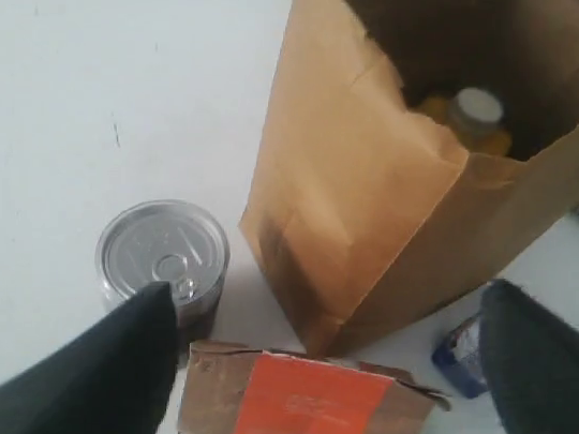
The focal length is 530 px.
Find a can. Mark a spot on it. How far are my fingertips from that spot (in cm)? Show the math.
Where the fingertips would meet: pixel (329, 317), depth ≈ 12.0 cm
Can: pixel (164, 257), depth ≈ 30.9 cm
Ahead = object depth - fingertip depth = 30.9 - 12.0 = 18.9 cm
Right of the fingertips ≈ -9.4 cm
Down from the fingertips ≈ 1.5 cm
Total distance = √(ahead² + right² + down²) = √(18.9² + (-9.4)² + 1.5²) = 21.2 cm
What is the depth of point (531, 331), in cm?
9.2
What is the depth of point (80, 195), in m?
0.45
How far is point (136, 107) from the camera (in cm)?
52.8
